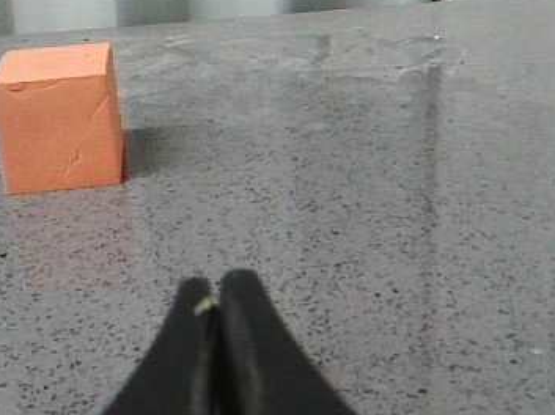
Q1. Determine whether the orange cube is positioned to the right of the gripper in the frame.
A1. no

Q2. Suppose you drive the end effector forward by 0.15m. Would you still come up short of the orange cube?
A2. yes

